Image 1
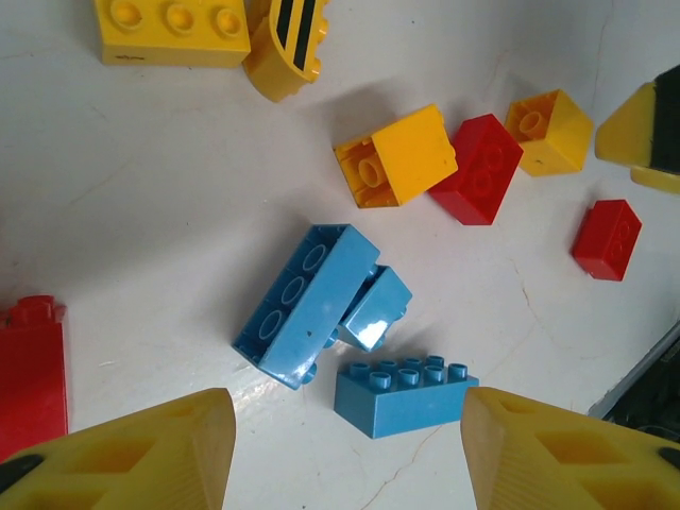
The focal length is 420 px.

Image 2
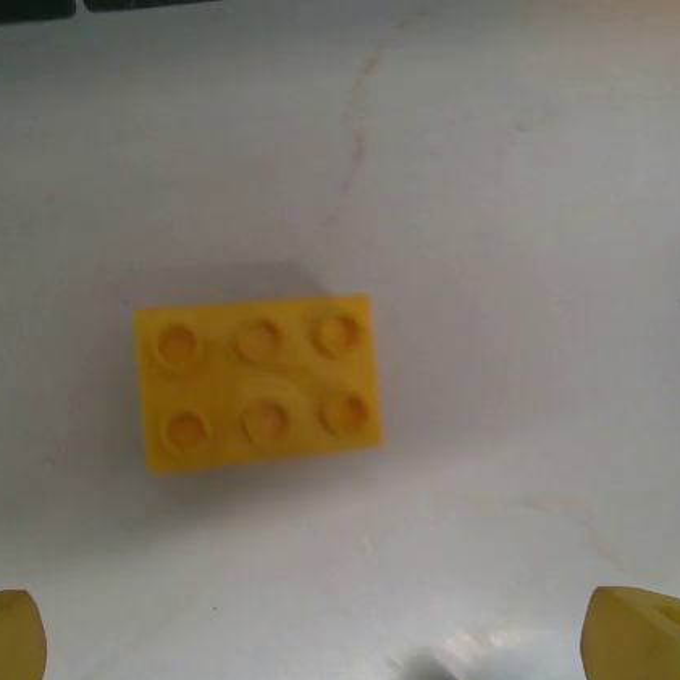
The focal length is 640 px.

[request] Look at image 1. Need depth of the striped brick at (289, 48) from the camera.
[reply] The depth is 14.5 centimetres.
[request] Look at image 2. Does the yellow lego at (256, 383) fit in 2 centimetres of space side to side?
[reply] No
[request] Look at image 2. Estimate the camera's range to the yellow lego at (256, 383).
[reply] It's about 12.4 centimetres away.
